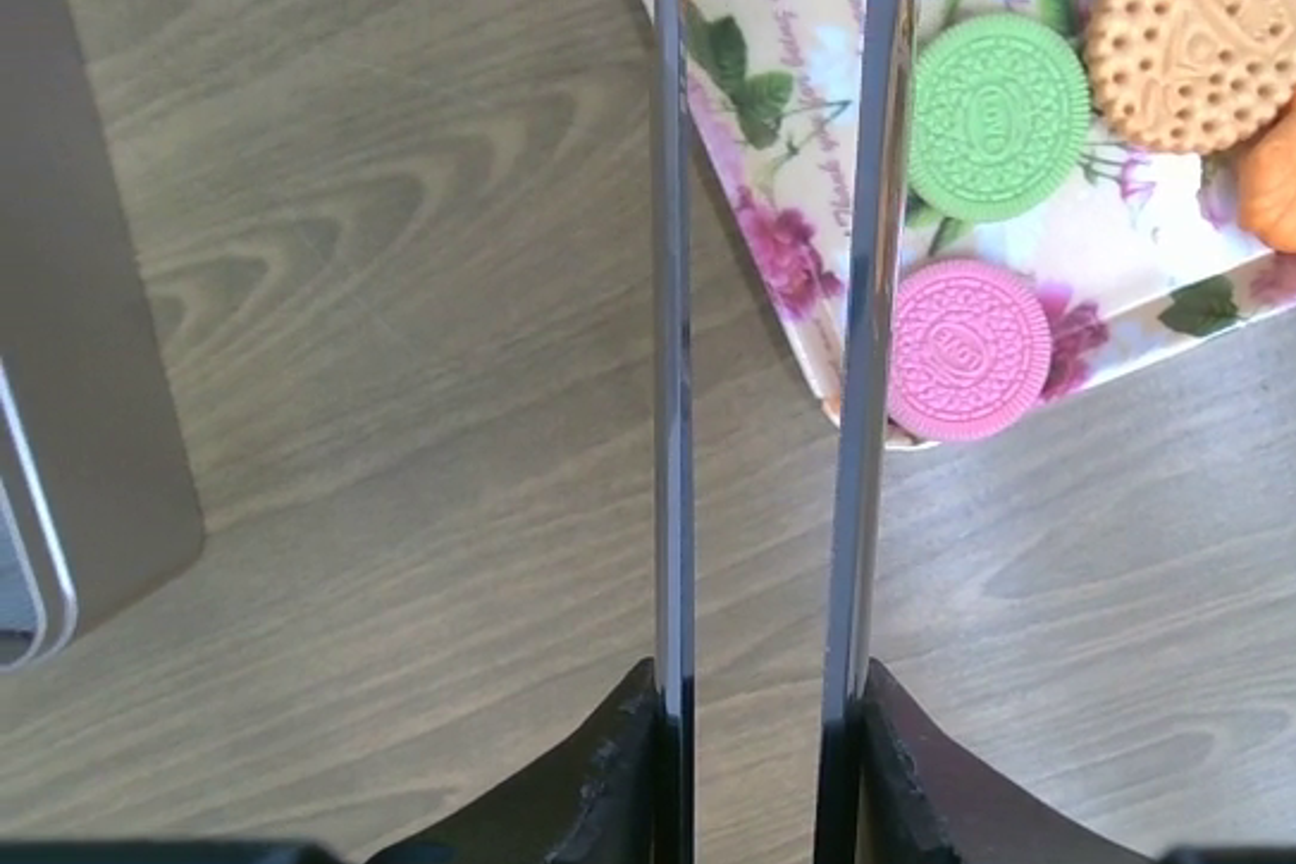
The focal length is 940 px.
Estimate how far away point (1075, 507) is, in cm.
26.2
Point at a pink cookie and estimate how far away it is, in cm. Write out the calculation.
Location: (967, 328)
Edges: (966, 439), (976, 263)
Apparent size = sqrt((976 - 966)**2 + (439 - 263)**2) = 176 px
Physical size ~ 4.3 cm
Distance = focal length * physical size / apparent size = 940 * 4.3 / 176 = 23.0 cm
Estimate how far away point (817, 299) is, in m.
0.24
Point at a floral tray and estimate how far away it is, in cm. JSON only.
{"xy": [1137, 261], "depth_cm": 23.1}
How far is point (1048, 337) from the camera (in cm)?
22.4
